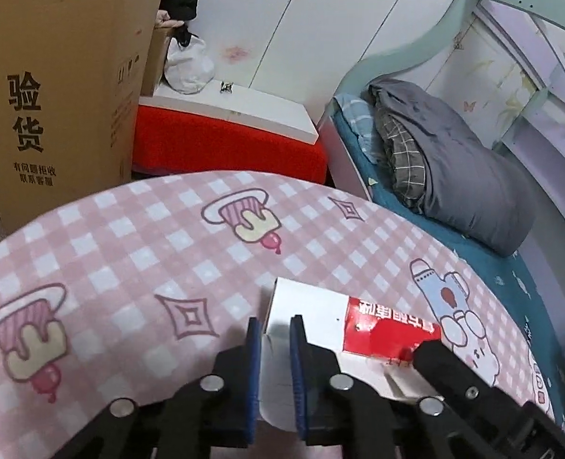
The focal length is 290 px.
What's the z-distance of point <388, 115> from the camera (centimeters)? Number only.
102.9

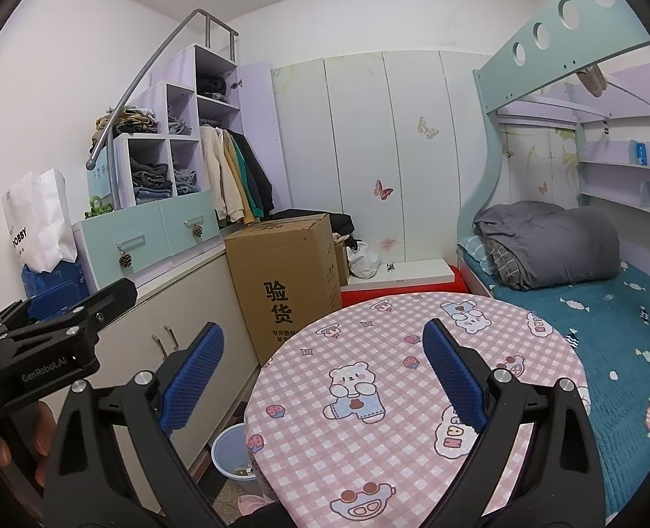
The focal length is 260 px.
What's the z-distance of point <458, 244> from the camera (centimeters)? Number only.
161.1

